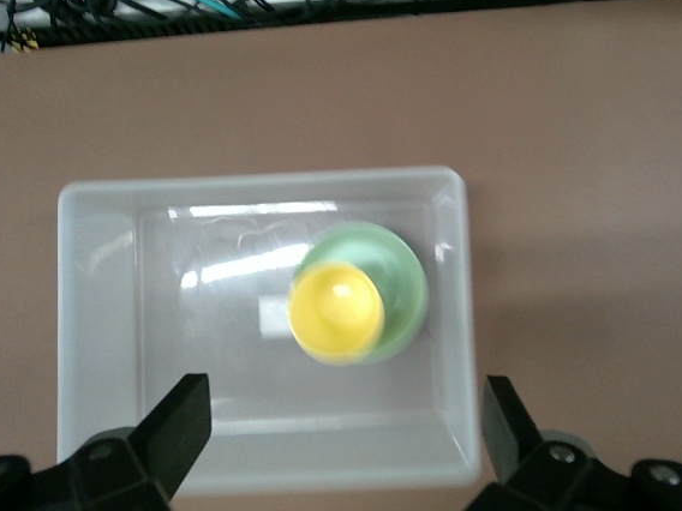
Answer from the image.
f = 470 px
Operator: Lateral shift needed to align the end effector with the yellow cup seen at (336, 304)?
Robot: Left 0.021 m
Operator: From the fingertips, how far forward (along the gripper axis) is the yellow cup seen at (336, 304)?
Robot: 0.200 m
